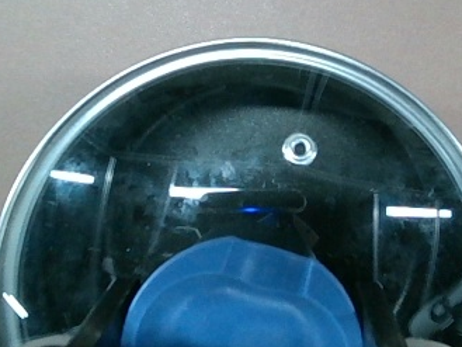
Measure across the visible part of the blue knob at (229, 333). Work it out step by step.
Real size: about 5.9 cm
Edges: (122, 333), (360, 333)
Size in pixels = 360 - 122 = 238 px
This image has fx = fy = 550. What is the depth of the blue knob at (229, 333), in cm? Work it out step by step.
Distance from the camera = focal length * real size / size in pixels = 550 * 5.9 / 238 = 13.6 cm
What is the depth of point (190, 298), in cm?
13.6
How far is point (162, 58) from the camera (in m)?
0.18
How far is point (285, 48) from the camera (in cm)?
18.0
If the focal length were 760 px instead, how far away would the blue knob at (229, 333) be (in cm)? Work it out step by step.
Distance from the camera = focal length * real size / size in pixels = 760 * 5.9 / 238 = 18.8 cm
